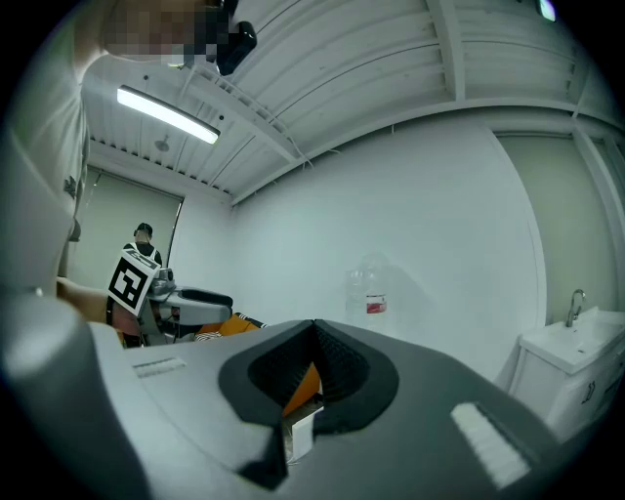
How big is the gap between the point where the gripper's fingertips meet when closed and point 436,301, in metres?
1.102

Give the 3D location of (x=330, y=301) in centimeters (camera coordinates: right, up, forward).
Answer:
(13.9, -47.2, 126.5)

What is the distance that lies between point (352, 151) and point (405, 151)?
0.589 m

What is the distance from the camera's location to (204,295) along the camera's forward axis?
23.8 cm

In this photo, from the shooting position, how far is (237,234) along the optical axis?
2.619m

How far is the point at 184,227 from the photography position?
2.094m

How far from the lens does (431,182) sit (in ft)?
3.063

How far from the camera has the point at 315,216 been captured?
1569mm

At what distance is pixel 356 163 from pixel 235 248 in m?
2.427

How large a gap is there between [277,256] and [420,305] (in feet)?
5.081

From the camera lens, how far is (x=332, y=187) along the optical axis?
4.977 feet

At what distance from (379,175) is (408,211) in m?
0.455

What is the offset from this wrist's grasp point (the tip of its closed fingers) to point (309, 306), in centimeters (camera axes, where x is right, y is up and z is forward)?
(-5.0, -51.3, 128.0)

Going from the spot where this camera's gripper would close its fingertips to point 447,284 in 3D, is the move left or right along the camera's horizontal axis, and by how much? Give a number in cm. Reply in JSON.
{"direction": "right", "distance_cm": 88.2}

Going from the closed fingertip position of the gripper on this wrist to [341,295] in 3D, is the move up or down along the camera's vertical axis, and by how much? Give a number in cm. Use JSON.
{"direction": "down", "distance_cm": 35.0}

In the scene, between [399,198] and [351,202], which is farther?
[351,202]

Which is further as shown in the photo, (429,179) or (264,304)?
(264,304)

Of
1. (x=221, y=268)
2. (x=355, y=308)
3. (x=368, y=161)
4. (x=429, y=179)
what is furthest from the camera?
(x=221, y=268)

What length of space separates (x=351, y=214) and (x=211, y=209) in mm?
2686

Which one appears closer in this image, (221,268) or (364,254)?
(364,254)

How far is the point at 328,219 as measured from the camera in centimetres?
145.9

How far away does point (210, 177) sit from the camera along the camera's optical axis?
2.205 m

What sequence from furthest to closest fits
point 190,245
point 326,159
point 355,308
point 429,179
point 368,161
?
point 190,245 → point 326,159 → point 368,161 → point 429,179 → point 355,308

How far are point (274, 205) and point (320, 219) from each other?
912 millimetres

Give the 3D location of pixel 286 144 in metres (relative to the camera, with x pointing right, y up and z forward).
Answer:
(-0.340, 1.253, 1.545)

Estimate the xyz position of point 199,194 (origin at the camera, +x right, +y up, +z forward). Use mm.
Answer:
(-2218, 1030, 2332)

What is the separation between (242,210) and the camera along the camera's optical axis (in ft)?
8.933
